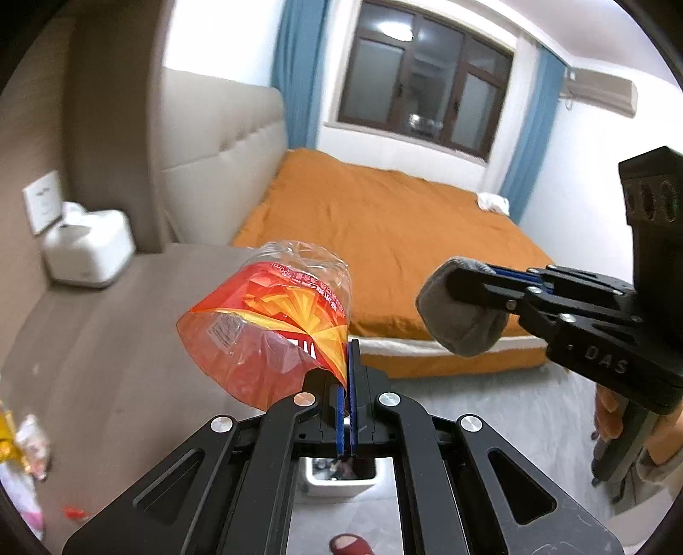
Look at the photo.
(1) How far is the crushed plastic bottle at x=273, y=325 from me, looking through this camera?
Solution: 0.09 m
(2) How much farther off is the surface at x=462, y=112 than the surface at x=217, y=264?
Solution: 1.60 m
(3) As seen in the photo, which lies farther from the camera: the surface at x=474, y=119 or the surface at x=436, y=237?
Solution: the surface at x=474, y=119
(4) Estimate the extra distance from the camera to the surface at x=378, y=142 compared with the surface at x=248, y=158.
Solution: 1.22 m
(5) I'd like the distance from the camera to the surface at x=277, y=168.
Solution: 1.47 m
